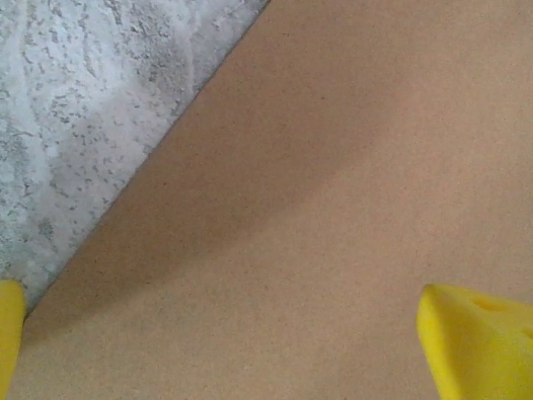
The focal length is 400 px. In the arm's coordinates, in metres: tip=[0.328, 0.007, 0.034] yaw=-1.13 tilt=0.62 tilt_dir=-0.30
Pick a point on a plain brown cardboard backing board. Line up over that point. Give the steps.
Plain brown cardboard backing board: pixel (350, 166)
Spot straight below the gripper: (196, 286)
Gap right in the picture ≈ 0.052 m
Gap up in the picture ≈ 0.033 m
Picture right, in the arm's axes = (cos(yaw), sin(yaw)) = (cos(-1.13), sin(-1.13)) = (0.427, -0.904)
Picture up, in the arm's axes = (-sin(yaw), cos(yaw)) = (0.904, 0.427)
Move = gap right × picture right + gap up × picture up = 0.052 × (0.427, -0.904) + 0.033 × (0.904, 0.427) = (0.052, -0.033) m
New position = tip + move = (0.328, 0.007) + (0.052, -0.033) = (0.380, -0.026) m
Length of the move = √(0.052² + (-0.033)²) = 0.062 m
Lined up to begin with (within 0.02 m)? 0.062 ≥ 0.02, so no
